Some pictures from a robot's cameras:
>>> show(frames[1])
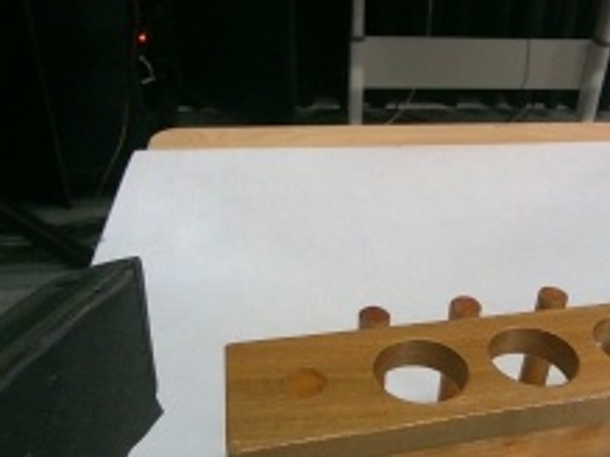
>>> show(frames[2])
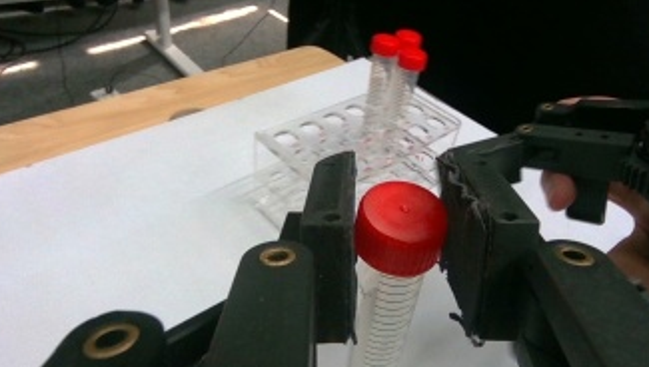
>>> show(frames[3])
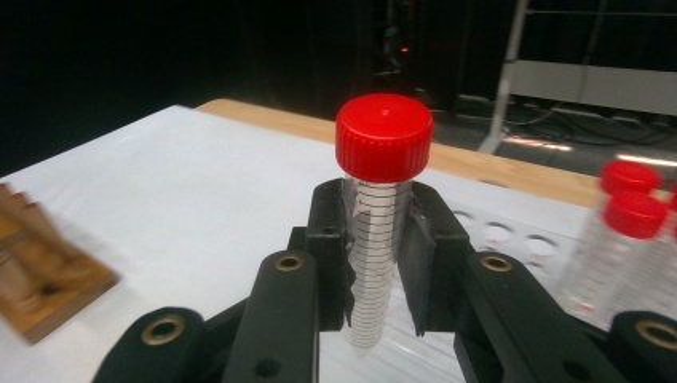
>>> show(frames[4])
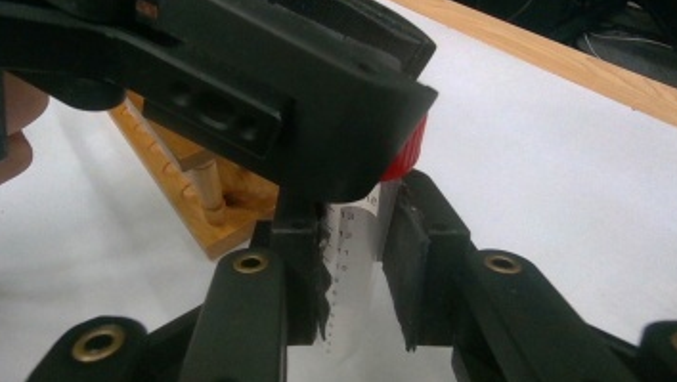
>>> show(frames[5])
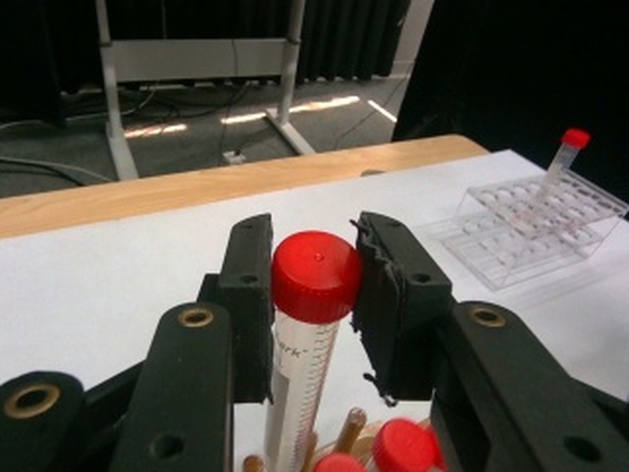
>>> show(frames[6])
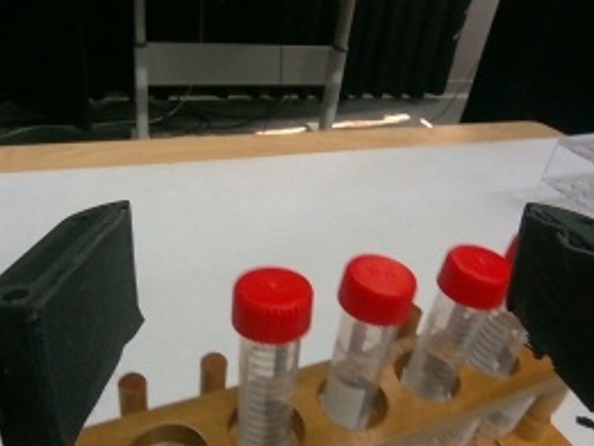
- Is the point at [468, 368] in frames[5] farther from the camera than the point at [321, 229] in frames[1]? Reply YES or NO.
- NO
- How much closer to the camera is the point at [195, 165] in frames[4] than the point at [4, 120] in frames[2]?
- 1.18m
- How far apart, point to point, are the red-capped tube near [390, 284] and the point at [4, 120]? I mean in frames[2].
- 1.62m
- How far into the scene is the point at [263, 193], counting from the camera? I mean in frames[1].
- 0.41m
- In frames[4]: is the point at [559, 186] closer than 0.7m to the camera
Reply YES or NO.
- YES
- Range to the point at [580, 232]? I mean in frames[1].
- 0.36m
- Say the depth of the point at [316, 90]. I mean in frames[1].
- 2.32m
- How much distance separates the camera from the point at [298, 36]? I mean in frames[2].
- 1.56m
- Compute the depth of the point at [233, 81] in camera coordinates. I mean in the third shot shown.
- 1.59m
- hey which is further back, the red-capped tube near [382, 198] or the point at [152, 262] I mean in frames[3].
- the point at [152, 262]
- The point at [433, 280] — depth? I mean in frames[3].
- 0.07m
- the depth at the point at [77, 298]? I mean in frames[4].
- 0.24m
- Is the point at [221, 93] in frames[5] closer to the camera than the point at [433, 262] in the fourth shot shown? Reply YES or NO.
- NO
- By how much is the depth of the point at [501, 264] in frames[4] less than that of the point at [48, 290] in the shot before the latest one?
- 0.25m
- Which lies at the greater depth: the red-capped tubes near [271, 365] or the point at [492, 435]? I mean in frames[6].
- the point at [492, 435]
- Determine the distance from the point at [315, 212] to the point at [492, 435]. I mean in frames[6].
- 0.24m
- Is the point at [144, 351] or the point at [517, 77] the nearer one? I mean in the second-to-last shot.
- the point at [144, 351]
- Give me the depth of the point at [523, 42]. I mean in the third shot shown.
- 1.66m
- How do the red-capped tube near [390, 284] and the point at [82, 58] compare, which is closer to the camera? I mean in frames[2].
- the red-capped tube near [390, 284]
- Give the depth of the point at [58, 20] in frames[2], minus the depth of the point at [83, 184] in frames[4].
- 1.58m
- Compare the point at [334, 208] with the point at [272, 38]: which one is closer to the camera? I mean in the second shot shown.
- the point at [334, 208]
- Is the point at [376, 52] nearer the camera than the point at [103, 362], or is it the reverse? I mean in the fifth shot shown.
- the point at [103, 362]
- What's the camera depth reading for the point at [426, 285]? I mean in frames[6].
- 0.36m
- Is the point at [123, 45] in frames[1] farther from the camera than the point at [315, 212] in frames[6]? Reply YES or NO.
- YES
